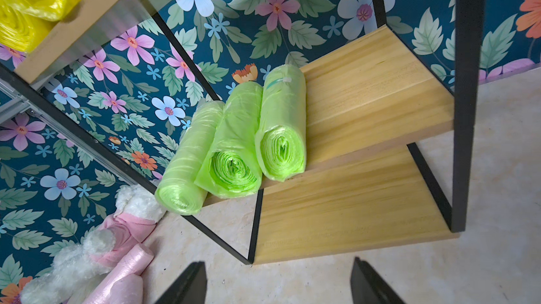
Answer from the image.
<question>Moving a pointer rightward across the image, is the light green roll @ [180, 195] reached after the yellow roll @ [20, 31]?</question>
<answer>yes</answer>
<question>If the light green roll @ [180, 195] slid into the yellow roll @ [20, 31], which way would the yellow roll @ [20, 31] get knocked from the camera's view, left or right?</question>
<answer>left</answer>
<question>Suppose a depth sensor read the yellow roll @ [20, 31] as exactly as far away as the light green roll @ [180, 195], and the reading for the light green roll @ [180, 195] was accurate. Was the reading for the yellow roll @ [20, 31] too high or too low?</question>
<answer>too high</answer>
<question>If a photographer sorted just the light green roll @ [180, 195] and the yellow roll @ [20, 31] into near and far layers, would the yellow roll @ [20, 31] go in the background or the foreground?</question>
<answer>the foreground</answer>
